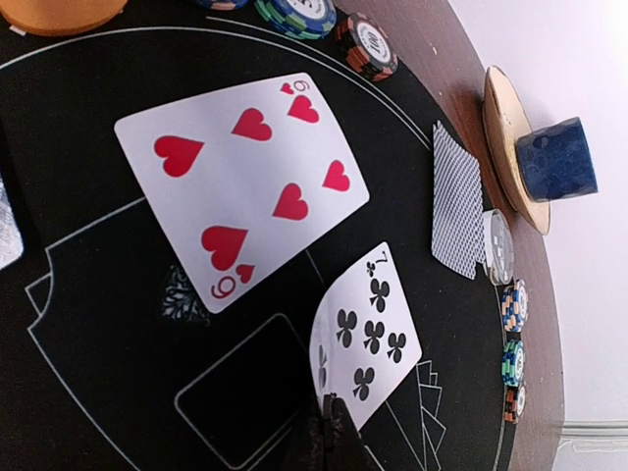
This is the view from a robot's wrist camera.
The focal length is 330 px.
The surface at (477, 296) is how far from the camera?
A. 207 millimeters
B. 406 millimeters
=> A.
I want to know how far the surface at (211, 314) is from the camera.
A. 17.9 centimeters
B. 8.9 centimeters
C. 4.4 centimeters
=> B.
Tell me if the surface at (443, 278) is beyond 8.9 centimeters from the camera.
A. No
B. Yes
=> B.
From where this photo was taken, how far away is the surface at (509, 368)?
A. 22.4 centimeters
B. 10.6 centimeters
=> A.
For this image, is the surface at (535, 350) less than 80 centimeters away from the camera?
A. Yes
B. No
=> A.
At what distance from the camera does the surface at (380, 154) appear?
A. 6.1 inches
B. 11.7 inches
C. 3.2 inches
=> A.
